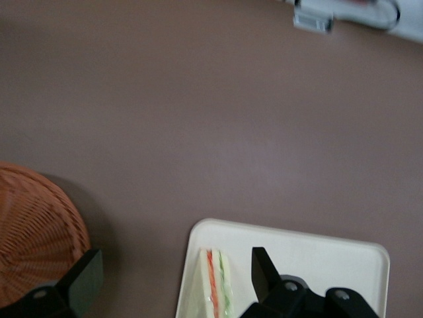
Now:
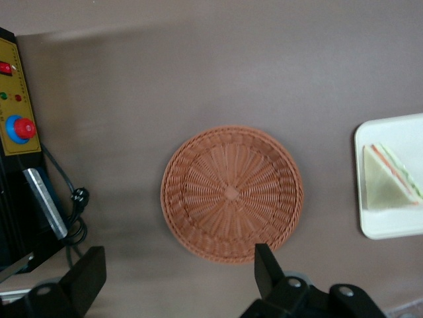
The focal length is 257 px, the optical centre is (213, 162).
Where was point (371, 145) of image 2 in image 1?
[208, 250]
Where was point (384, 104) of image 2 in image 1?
[236, 204]
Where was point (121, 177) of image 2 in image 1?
out of view
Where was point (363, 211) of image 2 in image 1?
out of view
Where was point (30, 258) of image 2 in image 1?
out of view
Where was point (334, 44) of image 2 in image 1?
[197, 115]
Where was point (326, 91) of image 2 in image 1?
[173, 165]
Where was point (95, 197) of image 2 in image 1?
out of view
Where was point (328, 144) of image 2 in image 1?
[157, 232]
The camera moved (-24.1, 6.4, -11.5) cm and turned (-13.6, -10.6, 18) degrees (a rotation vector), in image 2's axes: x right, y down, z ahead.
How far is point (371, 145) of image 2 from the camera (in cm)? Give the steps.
Same point in image 1: (208, 250)
Lens distortion: small
With the camera's turn undone = (208, 250) rotated by (13.6, 10.6, -18) degrees = (272, 178)
Shift in x = 272 - 371 = -99 px
Pixels from centre = 272 - 213 = 59 px
Depth = (focal length * move right - pixels from centre * move ahead) / shift = (257 * (-24.1) - 59 * (-11.5)) / (-99) = (-6193.7 - (-678.5)) / (-99) = -5515.2 / (-99) = 55.7 cm
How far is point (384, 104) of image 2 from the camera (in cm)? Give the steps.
Same point in image 1: (236, 204)
Lens distortion: small
With the camera's turn undone = (236, 204) rotated by (13.6, 10.6, -18) degrees = (287, 127)
Shift in x = 287 - 384 = -97 px
Pixels from centre = 287 - 213 = 74 px
Depth = (focal length * move right - pixels from centre * move ahead) / shift = (257 * (-24.1) - 74 * (-11.5)) / (-97) = (-6193.7 - (-851)) / (-97) = -5342.7 / (-97) = 55.1 cm
